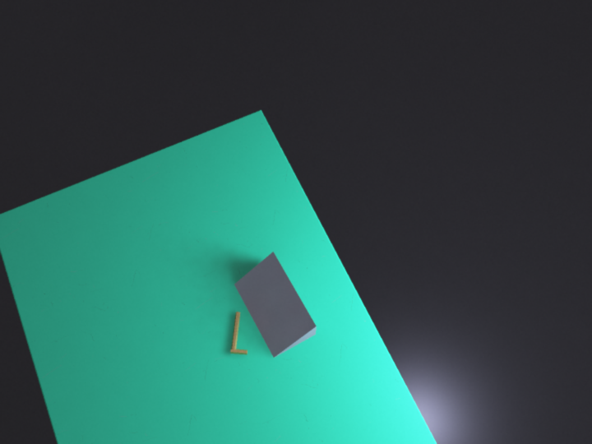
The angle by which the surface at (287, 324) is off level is 37°.
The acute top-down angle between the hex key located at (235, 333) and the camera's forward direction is 5°.
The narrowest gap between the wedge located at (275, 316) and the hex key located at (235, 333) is 1.4 cm.
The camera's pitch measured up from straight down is 23°.
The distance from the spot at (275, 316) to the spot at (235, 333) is 7.0 cm.
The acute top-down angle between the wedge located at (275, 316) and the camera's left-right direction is 61°.
